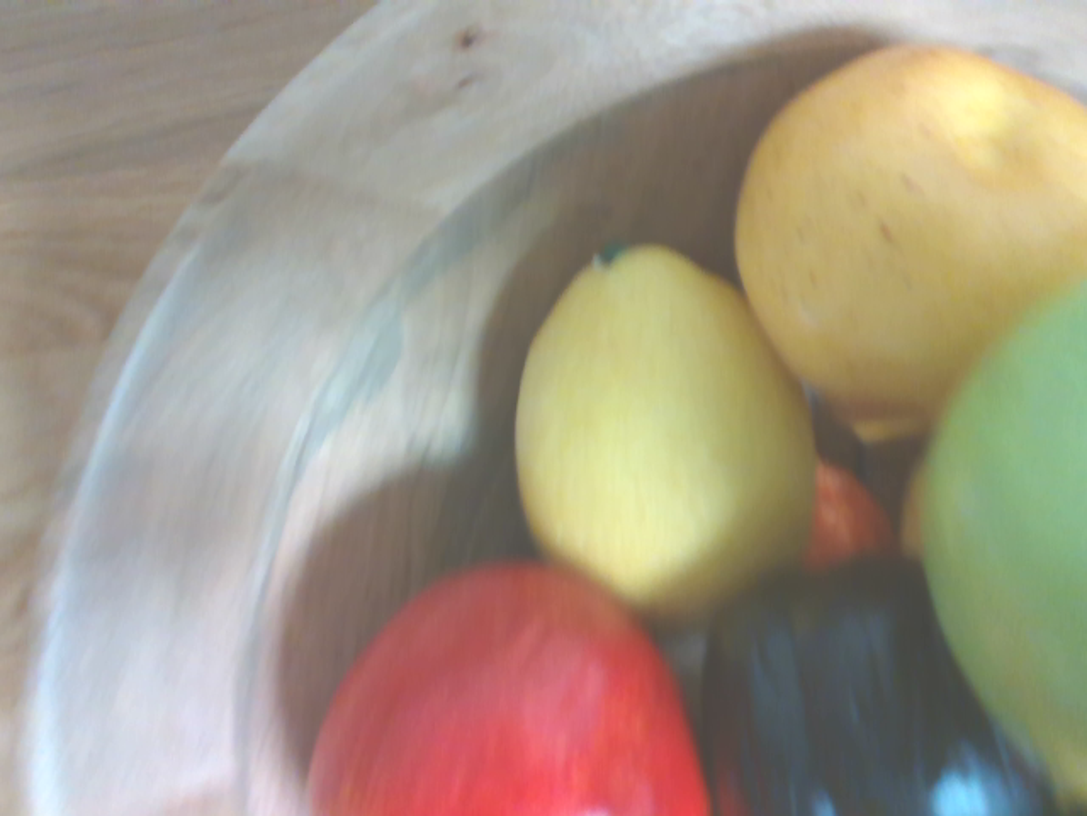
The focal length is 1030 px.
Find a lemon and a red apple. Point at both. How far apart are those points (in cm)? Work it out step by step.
Lemon: at (663, 427), depth ~ 20.6 cm
Red apple: at (508, 714), depth ~ 18.3 cm
Offset in the image plane ~ 5.9 cm
Depth offset = 20.6 - 18.3 = 2.3 cm
Distance = sqrt(offset in the image plane**2 + depth offset**2) = sqrt(5.9**2 + 2.3**2) = 6.3 cm
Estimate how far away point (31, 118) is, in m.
0.31
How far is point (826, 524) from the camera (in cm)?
23.4
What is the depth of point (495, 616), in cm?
19.9
